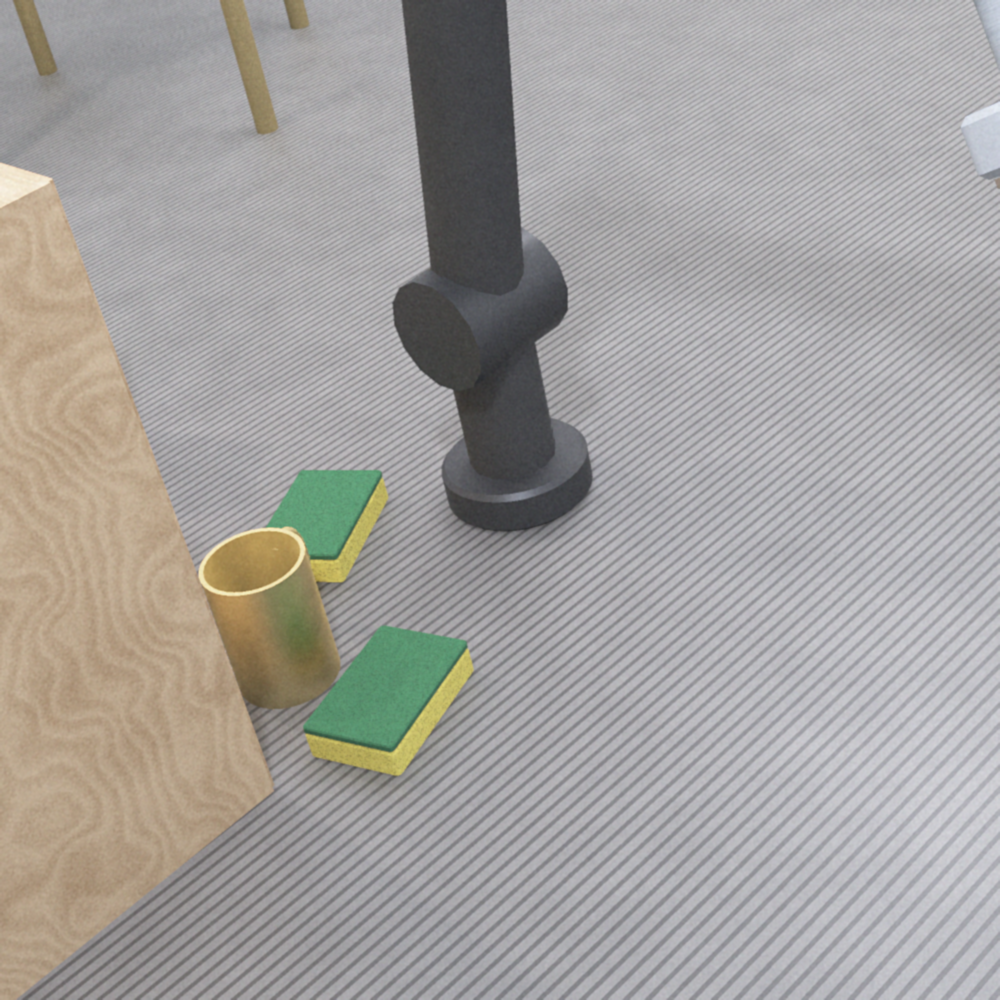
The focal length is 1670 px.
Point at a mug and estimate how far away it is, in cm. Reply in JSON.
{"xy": [272, 618], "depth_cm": 113.3}
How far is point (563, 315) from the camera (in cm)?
126.1
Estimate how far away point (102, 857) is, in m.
1.020
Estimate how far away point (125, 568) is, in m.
0.969
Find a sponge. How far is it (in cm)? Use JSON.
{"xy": [332, 516], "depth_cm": 131.2}
